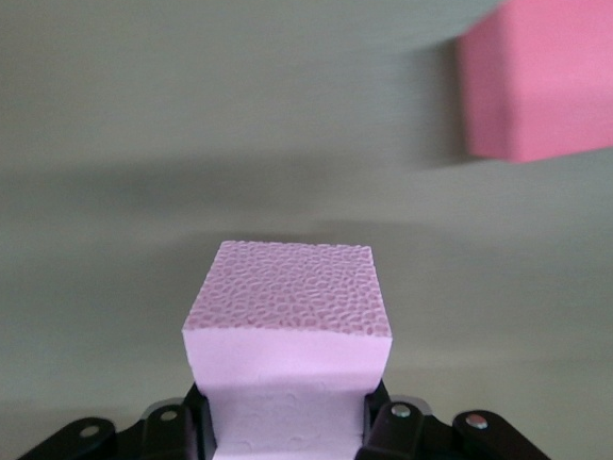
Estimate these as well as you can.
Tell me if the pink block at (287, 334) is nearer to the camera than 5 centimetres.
no

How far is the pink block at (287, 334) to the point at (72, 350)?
20.5 centimetres

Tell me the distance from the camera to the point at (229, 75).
21.3 centimetres

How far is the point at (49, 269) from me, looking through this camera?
24.7 centimetres

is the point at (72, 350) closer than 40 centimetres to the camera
yes

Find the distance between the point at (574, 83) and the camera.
14.8 centimetres

